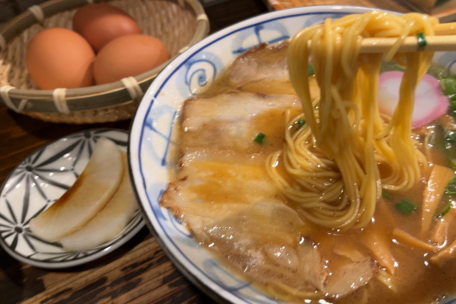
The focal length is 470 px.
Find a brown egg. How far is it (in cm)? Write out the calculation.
Pixel: (129, 57)
Opposite edges: (94, 69), (166, 46)
Span in pixels = √((166 − 94)² + (69 − 46)²) = 76 px
Actual span ≈ 5.5 cm
Depth = focal length × actual span ÷ span in pixels = 470 × 5.5 ÷ 76 = 34.0 cm
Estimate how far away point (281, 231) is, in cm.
26.6
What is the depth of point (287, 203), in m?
0.28
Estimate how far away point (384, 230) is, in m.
0.27
